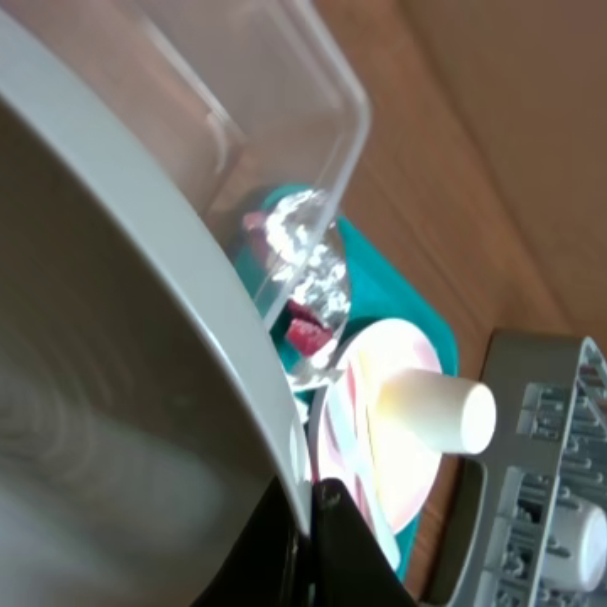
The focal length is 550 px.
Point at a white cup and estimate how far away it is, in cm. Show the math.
Position in the image: (442, 405)
Opposite edges: (380, 397), (494, 425)
Apparent span = sqrt((494 - 380)**2 + (425 - 397)**2) = 117 px
True span ~ 9.7 cm
Distance = focal length * true span / apparent span = 550 * 9.7 / 117 = 45.6 cm
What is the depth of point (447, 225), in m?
0.59
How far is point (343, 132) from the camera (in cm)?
32.2
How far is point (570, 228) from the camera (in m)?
0.68
